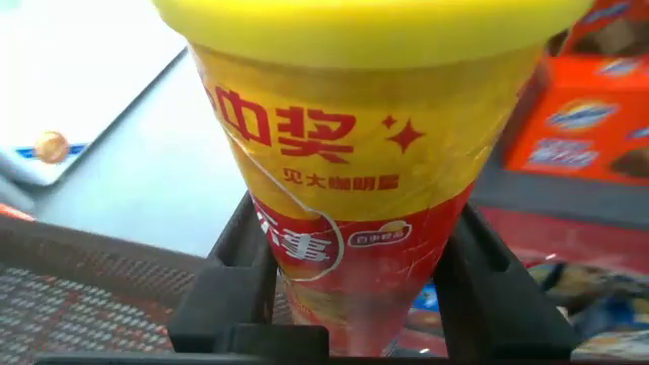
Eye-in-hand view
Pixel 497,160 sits 31 cm from the camera.
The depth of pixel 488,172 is 31 cm.
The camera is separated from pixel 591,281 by 29 cm.
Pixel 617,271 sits 28 cm from the camera.
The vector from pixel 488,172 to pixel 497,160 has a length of 2 cm.
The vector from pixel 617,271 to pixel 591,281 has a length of 2 cm.
